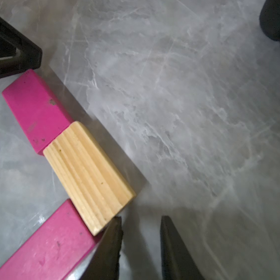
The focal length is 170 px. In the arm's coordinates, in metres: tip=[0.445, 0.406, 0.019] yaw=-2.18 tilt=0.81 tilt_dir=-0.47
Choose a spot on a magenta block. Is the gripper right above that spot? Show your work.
Magenta block: pixel (47, 247)
Where the gripper would land: (142, 224)
Gap right in the image ≈ -0.051 m
Gap up in the image ≈ -0.010 m
Image right, in the arm's axes = (cos(yaw), sin(yaw)) = (cos(-2.18), sin(-2.18)) = (-0.572, -0.820)
Image up, in the arm's axes = (-sin(yaw), cos(yaw)) = (0.820, -0.572)
Move = gap right · image right + gap up · image up = -0.051 · (-0.572, -0.820) + (-0.010) · (0.820, -0.572) = (0.021, 0.048) m
New position = tip + move = (0.445, 0.406) + (0.021, 0.048) = (0.466, 0.454) m
Distance to move = √(0.021² + 0.048²) = 0.052 m
Lined up (within 0.02 m)? 0.052 ≥ 0.02, so no
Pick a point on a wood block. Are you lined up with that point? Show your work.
Wood block: pixel (88, 176)
Where the gripper would land: (142, 224)
Gap right in the image ≈ -0.030 m
Gap up in the image ≈ 0.025 m
Image right, in the arm's axes = (cos(yaw), sin(yaw)) = (cos(-2.18), sin(-2.18)) = (-0.572, -0.820)
Image up, in the arm's axes = (-sin(yaw), cos(yaw)) = (0.820, -0.572)
Move = gap right · image right + gap up · image up = -0.030 · (-0.572, -0.820) + 0.025 · (0.820, -0.572) = (0.038, 0.010) m
New position = tip + move = (0.445, 0.406) + (0.038, 0.010) = (0.483, 0.416) m
Distance to move = √(0.038² + 0.010²) = 0.039 m
Lined up (within 0.02 m)? 0.039 ≥ 0.02, so no
